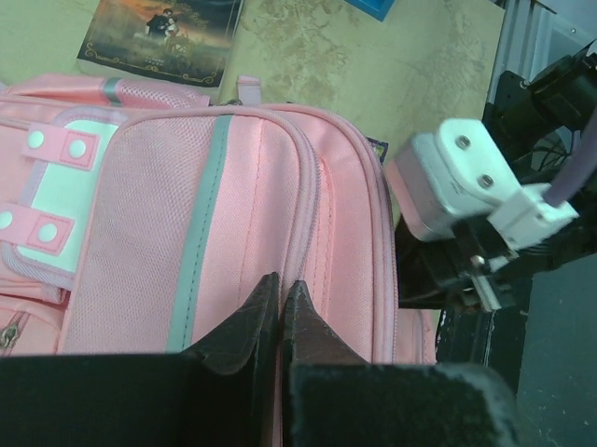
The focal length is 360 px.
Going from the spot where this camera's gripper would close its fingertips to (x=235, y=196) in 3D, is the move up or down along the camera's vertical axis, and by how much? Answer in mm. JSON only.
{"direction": "up", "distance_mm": 38}

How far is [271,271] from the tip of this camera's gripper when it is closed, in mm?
8

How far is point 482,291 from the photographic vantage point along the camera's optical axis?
0.594 feet

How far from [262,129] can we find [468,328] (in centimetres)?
36.8

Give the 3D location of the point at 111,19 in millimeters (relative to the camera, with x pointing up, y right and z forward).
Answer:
(226, -210, 391)

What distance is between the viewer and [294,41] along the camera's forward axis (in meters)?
0.471

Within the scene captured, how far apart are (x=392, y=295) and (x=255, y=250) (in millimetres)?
63

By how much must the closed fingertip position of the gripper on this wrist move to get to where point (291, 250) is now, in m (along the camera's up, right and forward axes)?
(0.014, 0.003, 0.001)

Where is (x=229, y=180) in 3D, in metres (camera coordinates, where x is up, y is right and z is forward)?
(0.021, -0.035, 0.166)

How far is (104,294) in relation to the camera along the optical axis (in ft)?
0.542

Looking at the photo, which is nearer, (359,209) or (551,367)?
(359,209)

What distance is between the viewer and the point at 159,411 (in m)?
0.030

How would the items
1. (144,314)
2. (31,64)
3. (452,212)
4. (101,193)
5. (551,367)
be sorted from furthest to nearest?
(551,367) > (31,64) > (101,193) > (144,314) > (452,212)

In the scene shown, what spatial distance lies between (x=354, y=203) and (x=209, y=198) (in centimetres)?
6.7

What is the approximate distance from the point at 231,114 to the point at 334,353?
0.444ft

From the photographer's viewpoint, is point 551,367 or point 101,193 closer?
point 101,193

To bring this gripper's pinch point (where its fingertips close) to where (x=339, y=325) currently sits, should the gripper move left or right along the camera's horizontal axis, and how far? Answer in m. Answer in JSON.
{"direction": "right", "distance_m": 0.023}

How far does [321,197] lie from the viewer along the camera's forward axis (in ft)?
0.553

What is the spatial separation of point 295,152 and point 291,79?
12.82 inches

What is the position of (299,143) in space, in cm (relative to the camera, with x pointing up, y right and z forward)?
(3.8, -0.2, 16.5)

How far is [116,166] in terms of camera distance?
0.186m

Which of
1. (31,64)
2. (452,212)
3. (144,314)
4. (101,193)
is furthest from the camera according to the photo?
(31,64)

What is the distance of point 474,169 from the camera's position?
14.2 cm

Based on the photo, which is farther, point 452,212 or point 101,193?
point 101,193

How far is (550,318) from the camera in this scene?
0.458m

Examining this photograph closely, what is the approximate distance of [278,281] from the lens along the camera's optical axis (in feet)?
0.446

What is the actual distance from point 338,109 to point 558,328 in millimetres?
395
